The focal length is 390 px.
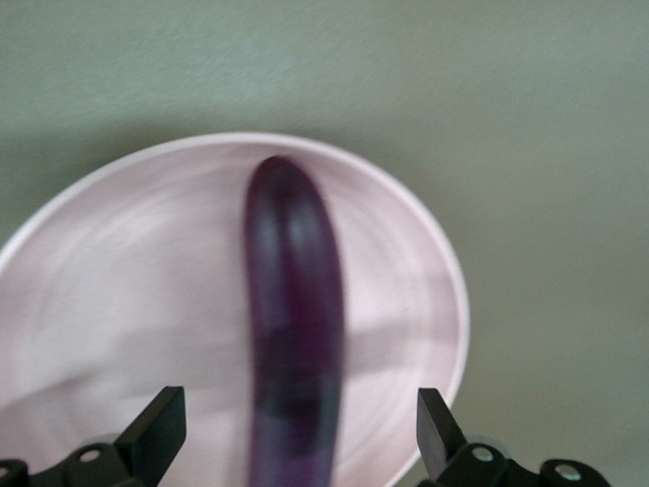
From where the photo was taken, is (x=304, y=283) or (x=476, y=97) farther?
(x=476, y=97)

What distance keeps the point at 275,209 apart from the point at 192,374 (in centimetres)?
8.7

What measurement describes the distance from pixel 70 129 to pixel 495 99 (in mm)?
182

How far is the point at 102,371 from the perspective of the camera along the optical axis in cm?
15.9

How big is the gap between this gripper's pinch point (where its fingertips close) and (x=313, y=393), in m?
0.005

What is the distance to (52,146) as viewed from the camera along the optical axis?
14.1 cm

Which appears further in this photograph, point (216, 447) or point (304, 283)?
point (216, 447)

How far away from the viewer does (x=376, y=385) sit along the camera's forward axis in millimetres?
202

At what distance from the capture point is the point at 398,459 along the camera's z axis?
20.1cm

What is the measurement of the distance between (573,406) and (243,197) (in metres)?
0.27

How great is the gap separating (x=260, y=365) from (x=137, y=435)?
0.06 metres

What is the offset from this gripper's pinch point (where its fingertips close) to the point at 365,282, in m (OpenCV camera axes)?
(0.028, -0.046, 0.017)

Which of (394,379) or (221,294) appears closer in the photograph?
(221,294)

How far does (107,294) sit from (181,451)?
0.280ft

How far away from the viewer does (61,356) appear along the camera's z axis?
0.15 m

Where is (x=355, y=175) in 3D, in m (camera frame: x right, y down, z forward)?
(0.011, -0.029, 0.156)

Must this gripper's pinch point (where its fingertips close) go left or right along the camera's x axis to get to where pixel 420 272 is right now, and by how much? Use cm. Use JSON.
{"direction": "right", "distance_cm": 5.4}

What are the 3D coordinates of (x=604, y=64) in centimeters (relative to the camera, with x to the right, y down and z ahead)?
(14.2, -9.4, 20.0)

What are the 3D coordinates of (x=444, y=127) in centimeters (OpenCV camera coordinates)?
(5.5, -5.6, 18.4)

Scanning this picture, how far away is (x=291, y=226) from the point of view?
5.64 inches

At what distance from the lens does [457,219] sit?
20.0cm

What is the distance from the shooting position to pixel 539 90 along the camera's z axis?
19.3 centimetres

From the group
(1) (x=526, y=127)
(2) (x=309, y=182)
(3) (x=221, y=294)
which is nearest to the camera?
(2) (x=309, y=182)

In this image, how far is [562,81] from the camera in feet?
0.64

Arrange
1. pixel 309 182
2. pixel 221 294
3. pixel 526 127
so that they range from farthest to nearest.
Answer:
pixel 526 127
pixel 221 294
pixel 309 182

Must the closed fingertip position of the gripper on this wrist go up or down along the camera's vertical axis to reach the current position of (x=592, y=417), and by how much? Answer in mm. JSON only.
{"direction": "down", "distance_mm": 59}
